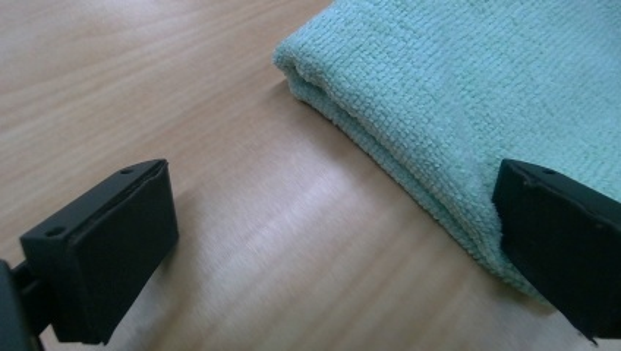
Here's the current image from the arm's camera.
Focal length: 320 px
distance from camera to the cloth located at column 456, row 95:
3.7 inches.
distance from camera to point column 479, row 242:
3.3 inches.
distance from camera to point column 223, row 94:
4.6 inches.
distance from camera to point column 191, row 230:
3.8 inches.
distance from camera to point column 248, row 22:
5.2 inches.
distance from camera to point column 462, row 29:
3.9 inches.
